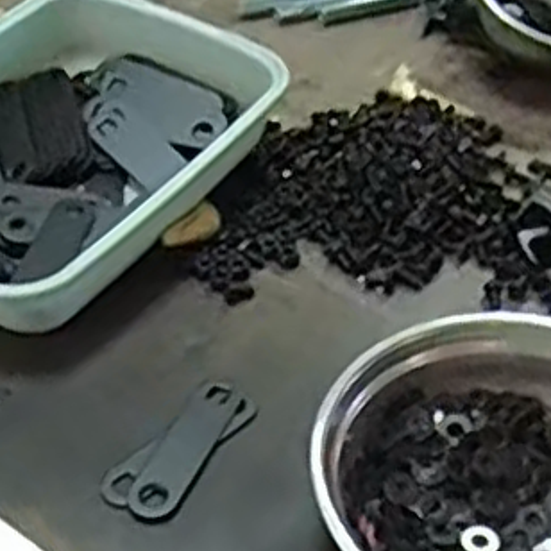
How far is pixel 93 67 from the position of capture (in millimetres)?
888

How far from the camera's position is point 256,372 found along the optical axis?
677mm

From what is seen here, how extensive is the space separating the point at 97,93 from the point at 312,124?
176 mm

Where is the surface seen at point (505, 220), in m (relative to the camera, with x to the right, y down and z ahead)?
(0.169, -0.040, 0.785)

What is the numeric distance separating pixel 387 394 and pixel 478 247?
197mm

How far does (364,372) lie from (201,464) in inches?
4.33

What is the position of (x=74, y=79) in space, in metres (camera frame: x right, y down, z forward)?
(-0.160, -0.155, 0.867)

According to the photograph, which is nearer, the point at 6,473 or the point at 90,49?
the point at 6,473

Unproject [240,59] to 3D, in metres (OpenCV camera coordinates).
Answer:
(-0.027, -0.166, 0.841)

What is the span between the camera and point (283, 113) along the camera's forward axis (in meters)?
0.906

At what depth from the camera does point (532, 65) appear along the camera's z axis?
985mm

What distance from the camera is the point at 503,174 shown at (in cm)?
85.1

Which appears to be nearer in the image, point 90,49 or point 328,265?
point 328,265

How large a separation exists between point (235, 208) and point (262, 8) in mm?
334

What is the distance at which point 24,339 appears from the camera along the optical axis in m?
0.687

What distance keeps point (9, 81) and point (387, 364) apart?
1.391 feet

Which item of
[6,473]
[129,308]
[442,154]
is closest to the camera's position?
[6,473]

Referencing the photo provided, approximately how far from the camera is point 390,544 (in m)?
0.552

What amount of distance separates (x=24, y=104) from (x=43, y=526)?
38.5 centimetres

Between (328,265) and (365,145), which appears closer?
(328,265)

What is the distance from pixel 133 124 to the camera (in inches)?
32.88

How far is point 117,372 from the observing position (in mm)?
676

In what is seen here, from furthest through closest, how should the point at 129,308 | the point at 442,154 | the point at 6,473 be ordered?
1. the point at 442,154
2. the point at 129,308
3. the point at 6,473
